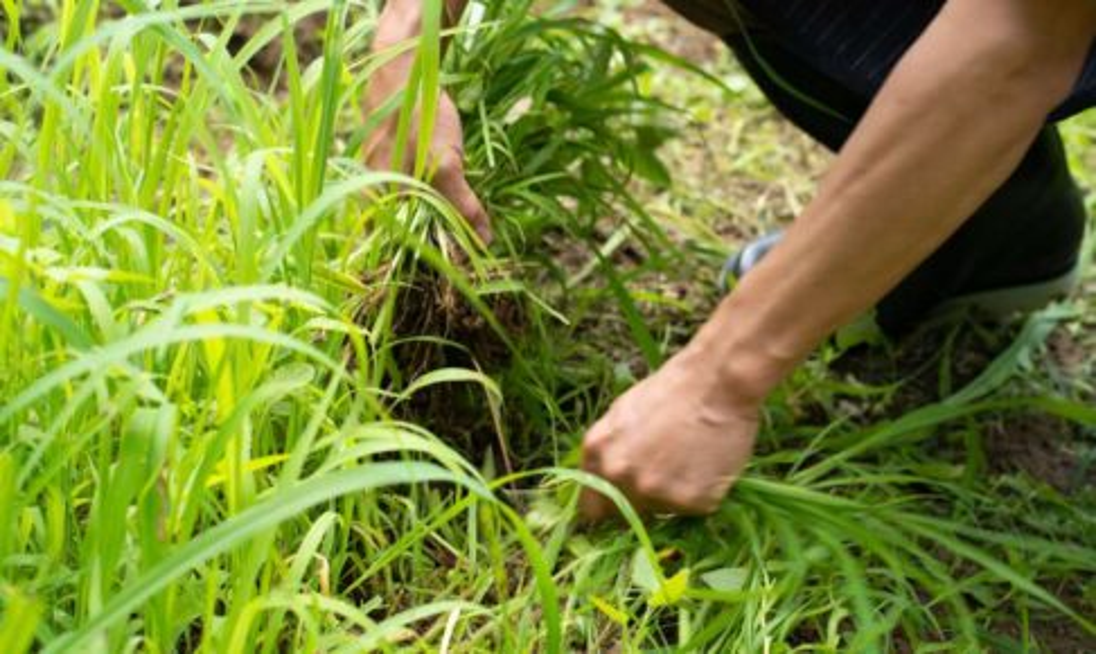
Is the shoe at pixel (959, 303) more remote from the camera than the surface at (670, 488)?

Yes.

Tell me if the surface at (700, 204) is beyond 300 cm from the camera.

No.

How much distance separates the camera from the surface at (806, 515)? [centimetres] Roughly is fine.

157

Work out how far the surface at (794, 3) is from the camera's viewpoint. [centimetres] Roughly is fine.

169

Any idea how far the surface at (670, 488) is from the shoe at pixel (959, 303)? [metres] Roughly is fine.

0.45

